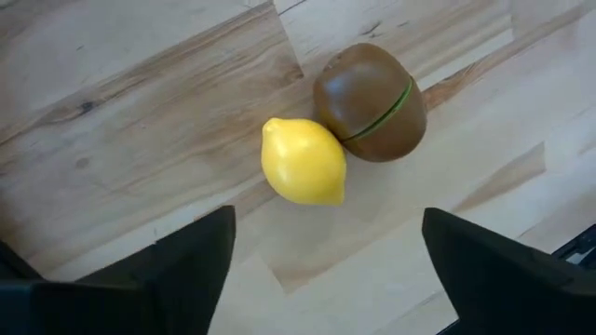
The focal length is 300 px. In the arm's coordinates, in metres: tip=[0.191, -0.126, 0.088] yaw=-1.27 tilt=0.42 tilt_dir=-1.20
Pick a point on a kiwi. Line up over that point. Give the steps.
Kiwi: at (371, 100)
Spot straight below the gripper: (282, 182)
Error right in the picture ≈ 0.043 m
Error up in the picture ≈ 0.039 m
Picture right, in the arm's axes = (cos(yaw), sin(yaw)) = (cos(-1.27), sin(-1.27)) = (0.296, -0.955)
Picture up, in the arm's axes = (-sin(yaw), cos(yaw)) = (0.955, 0.296)
Move = error right × picture right + error up × picture up = 0.043 × (0.296, -0.955) + 0.039 × (0.955, 0.296) = (0.050, -0.030) m
New position = tip + move = (0.191, -0.126) + (0.050, -0.030) = (0.241, -0.156) m
Distance to move = √(0.050² + (-0.030)²) = 0.058 m
Lined up before moving (within 0.02 m)? 0.058 ≥ 0.02, so no
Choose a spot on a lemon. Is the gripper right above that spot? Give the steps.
Lemon: at (303, 160)
Spot straight below the gripper: (282, 182)
Error right in the picture ≈ 0.010 m
Error up in the picture ≈ 0.012 m
Picture right, in the arm's axes = (cos(yaw), sin(yaw)) = (cos(-1.27), sin(-1.27)) = (0.296, -0.955)
Picture up, in the arm's axes = (-sin(yaw), cos(yaw)) = (0.955, 0.296)
Move = error right × picture right + error up × picture up = 0.010 × (0.296, -0.955) + 0.012 × (0.955, 0.296) = (0.014, -0.006) m
New position = tip + move = (0.191, -0.126) + (0.014, -0.006) = (0.205, -0.132) m
Distance to move = √(0.014² + (-0.006)²) = 0.015 m
Lined up (within 0.02 m)? 0.015 < 0.02, so yes
